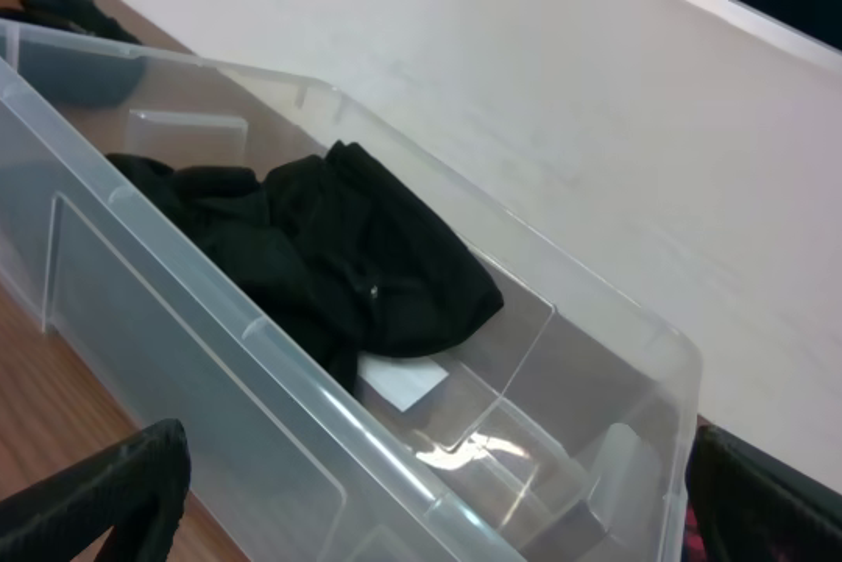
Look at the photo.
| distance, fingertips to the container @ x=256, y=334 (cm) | 10.2 |
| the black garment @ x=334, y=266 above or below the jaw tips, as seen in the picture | above |
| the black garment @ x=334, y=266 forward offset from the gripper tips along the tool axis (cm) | 22.3 |
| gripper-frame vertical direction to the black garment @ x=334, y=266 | down |
